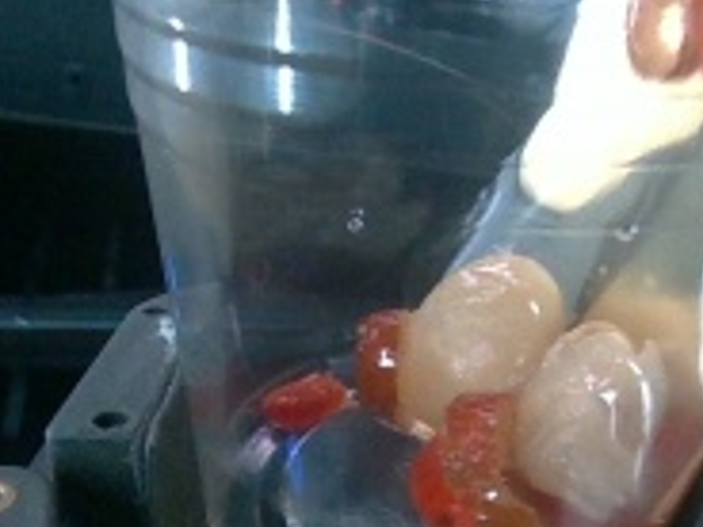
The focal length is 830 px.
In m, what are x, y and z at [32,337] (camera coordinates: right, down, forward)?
(-0.455, 0.107, 1.173)

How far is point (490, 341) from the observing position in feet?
0.238

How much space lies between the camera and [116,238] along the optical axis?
1.177 metres

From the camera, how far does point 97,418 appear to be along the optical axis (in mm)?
79

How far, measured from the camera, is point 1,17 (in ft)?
4.368

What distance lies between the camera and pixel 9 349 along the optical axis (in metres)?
1.173

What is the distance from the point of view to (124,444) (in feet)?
0.247

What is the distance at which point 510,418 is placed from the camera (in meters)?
0.075

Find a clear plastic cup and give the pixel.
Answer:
(452, 250)

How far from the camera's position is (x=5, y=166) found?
109.5 centimetres
